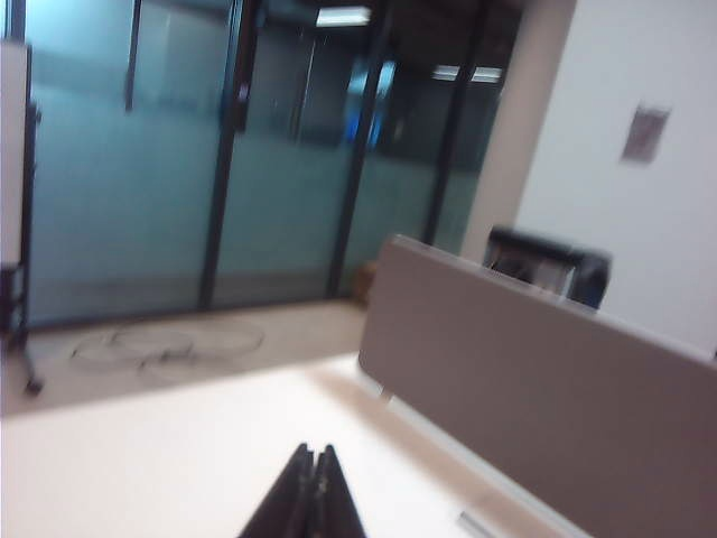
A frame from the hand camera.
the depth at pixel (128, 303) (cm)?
263.3 centimeters
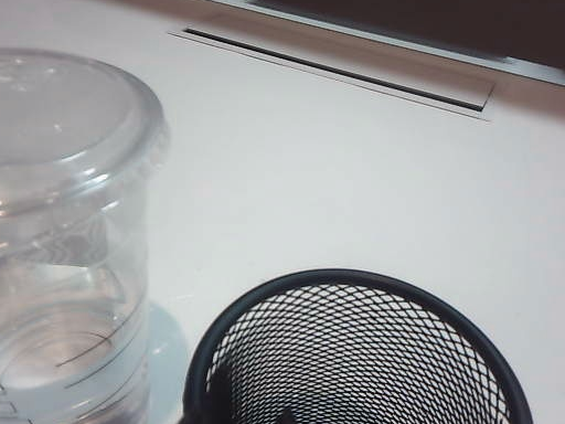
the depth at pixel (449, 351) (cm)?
15.9 centimeters
